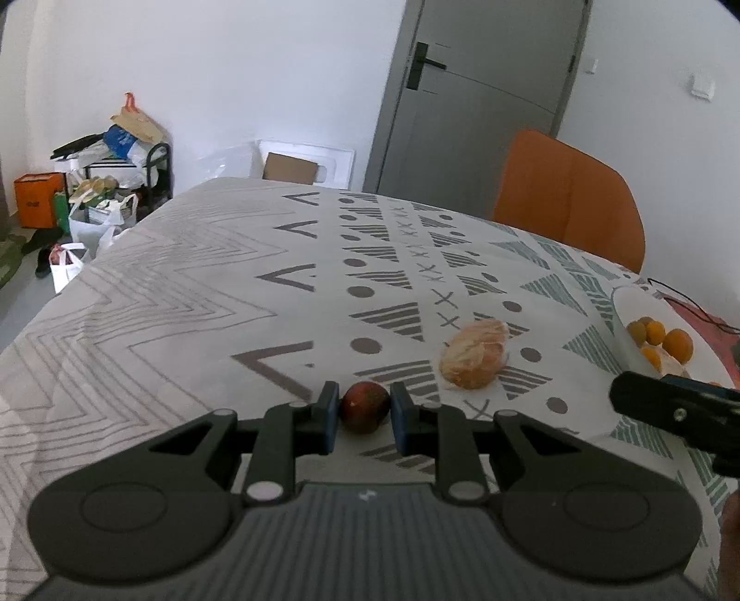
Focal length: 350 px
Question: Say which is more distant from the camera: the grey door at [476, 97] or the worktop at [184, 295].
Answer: the grey door

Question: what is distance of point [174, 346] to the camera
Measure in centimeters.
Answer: 17.2 centimeters

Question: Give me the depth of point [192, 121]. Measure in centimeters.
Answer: 134.6 centimeters

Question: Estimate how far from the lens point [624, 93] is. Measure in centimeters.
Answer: 90.5 centimeters

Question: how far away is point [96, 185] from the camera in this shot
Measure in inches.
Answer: 49.3 inches

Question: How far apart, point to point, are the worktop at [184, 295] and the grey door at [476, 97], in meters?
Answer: 1.621 meters

